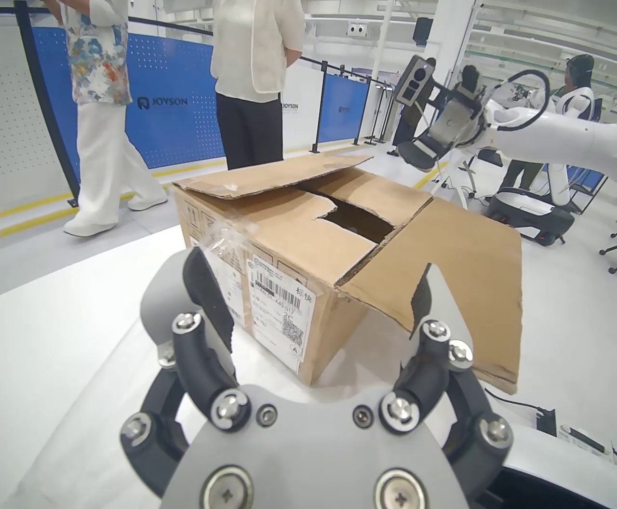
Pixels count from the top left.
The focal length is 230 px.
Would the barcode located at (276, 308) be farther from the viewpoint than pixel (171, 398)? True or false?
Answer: True.
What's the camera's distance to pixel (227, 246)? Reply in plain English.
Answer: Roughly 0.241 m.
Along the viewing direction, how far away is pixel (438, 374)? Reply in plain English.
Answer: Roughly 0.068 m.
